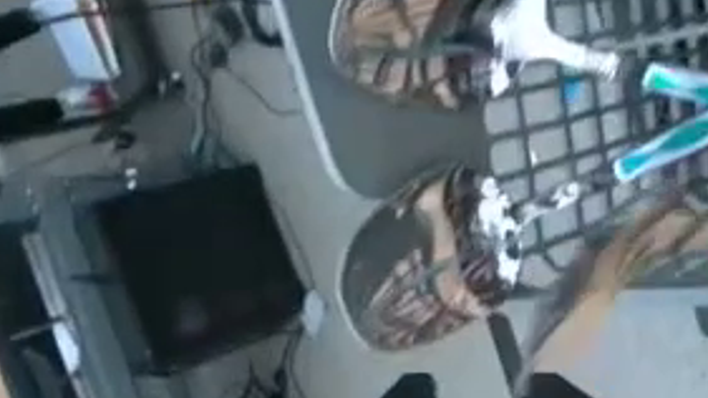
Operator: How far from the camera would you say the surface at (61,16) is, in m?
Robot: approximately 2.68 m
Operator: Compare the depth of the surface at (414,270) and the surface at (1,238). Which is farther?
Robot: the surface at (1,238)
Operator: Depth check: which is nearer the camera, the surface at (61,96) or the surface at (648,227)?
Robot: the surface at (648,227)
